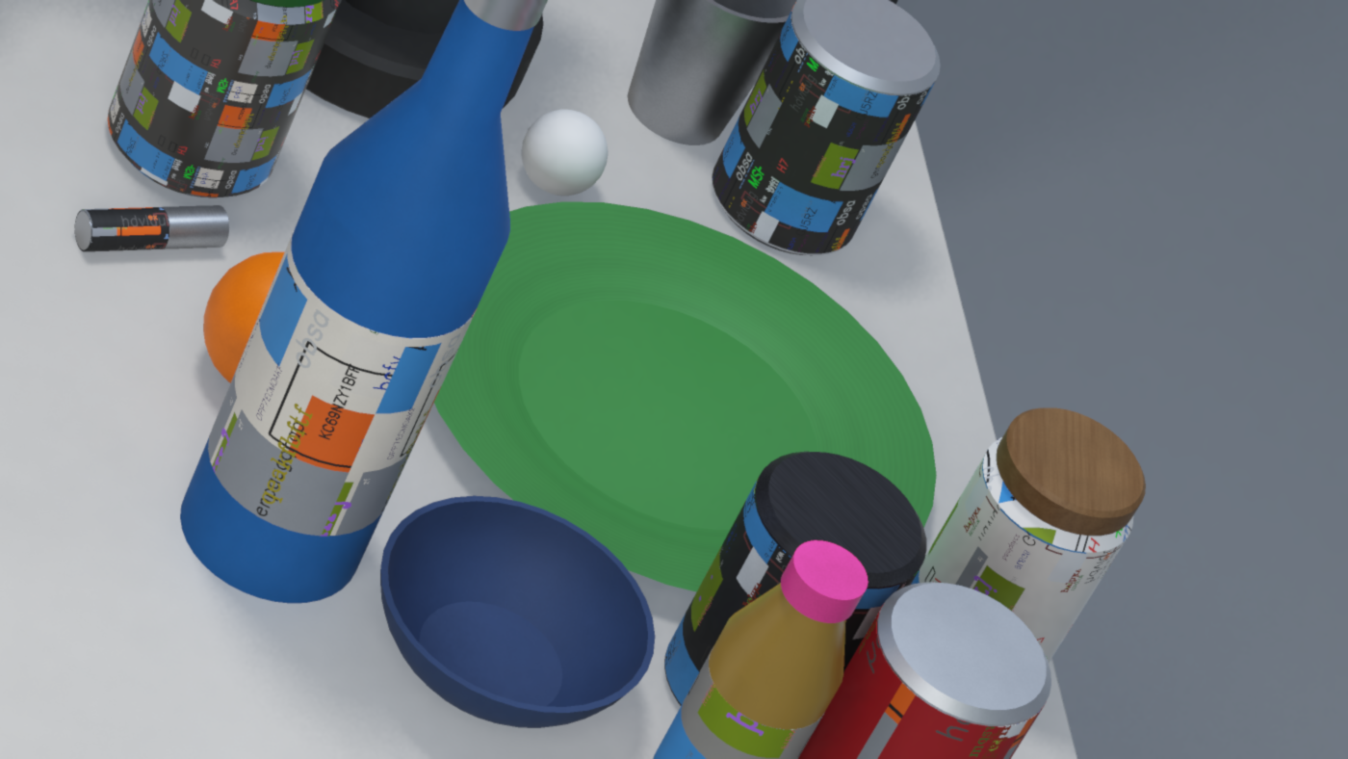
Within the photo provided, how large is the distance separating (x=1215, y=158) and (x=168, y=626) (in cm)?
225.2

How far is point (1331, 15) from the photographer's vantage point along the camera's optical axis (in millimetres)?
3982

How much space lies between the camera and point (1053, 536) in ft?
5.56

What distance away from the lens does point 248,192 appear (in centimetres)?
180.1

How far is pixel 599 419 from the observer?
1780 mm

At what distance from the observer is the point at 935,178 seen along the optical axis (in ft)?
11.61

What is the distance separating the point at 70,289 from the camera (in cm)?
172.1

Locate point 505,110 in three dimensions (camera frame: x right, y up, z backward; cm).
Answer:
(-8.0, 12.7, -192.3)

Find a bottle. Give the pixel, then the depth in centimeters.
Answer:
(772, 665), 153.3 centimeters

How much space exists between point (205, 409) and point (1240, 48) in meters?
2.32

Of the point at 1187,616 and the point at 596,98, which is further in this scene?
the point at 1187,616

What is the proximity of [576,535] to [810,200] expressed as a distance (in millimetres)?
289

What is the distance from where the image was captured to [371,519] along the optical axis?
1.62 m

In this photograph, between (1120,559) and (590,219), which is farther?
(1120,559)

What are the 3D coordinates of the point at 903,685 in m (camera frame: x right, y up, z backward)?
(0.088, -0.118, -1.573)

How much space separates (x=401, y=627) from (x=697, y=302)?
32.1 cm

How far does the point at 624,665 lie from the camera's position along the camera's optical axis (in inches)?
64.65

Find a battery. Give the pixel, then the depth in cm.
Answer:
(151,228), 174.4 cm

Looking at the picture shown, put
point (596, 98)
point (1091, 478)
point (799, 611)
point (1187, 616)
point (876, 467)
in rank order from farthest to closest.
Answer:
1. point (1187, 616)
2. point (596, 98)
3. point (876, 467)
4. point (1091, 478)
5. point (799, 611)
